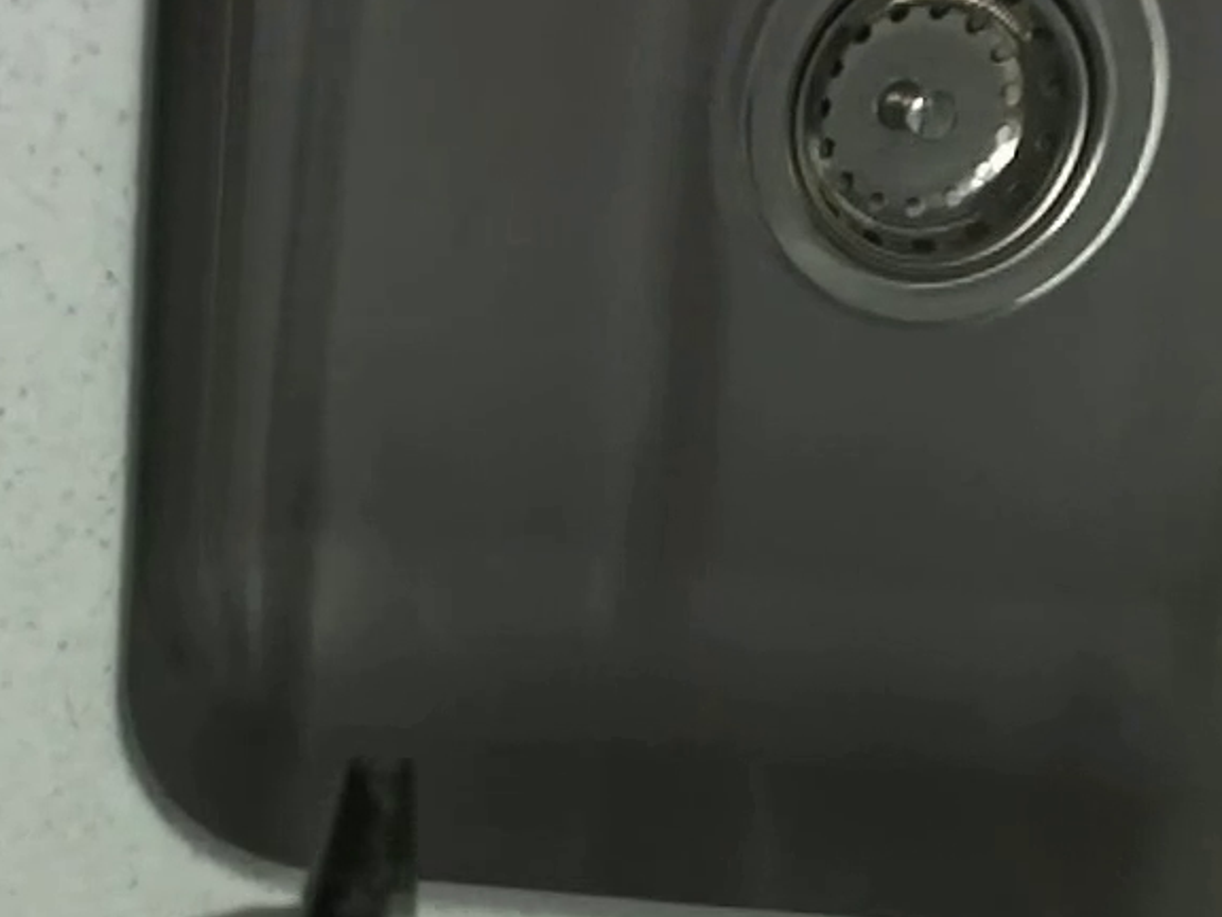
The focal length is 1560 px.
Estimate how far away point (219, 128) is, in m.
0.384
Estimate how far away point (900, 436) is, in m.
0.459
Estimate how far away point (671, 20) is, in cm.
41.3
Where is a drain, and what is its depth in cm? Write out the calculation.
Location: (949, 81)
Edges: (794, 118), (1089, 118)
Span in pixels = 1089 - 794 = 295 px
Actual span ≈ 8.3 cm
Depth = focal length · actual span / span in pixels = 1560 · 8.3 / 295 = 43.9 cm
